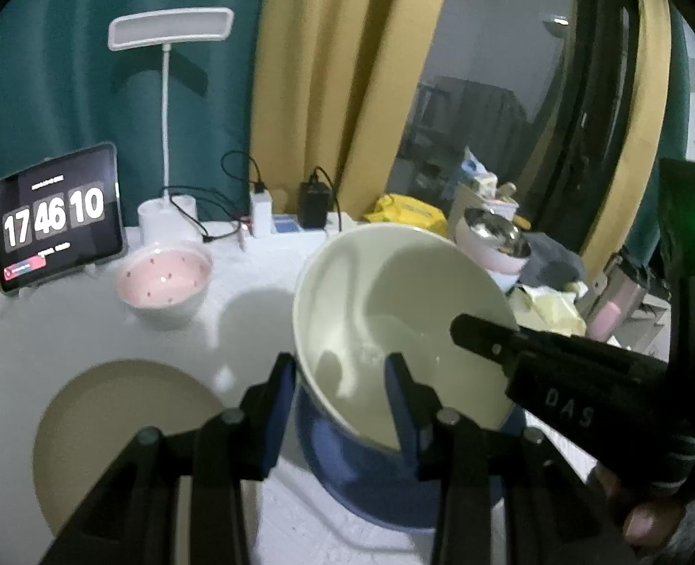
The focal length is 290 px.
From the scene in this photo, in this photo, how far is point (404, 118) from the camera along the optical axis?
41.1cm

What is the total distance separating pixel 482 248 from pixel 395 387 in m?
0.306

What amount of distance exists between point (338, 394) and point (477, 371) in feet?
0.261

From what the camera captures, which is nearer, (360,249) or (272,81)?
(360,249)

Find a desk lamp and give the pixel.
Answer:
[169,29]

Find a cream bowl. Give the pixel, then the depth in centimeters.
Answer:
[387, 290], 18.3 centimeters

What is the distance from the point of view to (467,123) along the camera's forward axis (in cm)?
81.2

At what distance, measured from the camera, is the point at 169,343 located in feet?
0.863

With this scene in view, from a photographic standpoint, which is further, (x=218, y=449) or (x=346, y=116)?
(x=346, y=116)

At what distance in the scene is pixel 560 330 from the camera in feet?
1.089

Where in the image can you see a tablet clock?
[58,219]

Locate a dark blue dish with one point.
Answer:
(363, 481)

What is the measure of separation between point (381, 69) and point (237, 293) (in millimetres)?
361

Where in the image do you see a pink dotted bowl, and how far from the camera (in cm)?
[164, 277], 31.7 cm

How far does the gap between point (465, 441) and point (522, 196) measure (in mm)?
1342

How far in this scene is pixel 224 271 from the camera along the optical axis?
0.371 meters

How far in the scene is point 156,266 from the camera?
0.306 m

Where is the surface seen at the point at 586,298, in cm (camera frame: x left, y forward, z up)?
(-36.9, 34.0, -2.3)

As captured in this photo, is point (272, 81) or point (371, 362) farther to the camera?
point (272, 81)

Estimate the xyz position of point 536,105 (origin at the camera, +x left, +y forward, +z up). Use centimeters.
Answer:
(-76.3, 83.1, 71.0)

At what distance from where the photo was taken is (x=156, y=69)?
0.243 metres

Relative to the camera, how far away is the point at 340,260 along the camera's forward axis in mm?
156

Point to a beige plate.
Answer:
(115, 433)
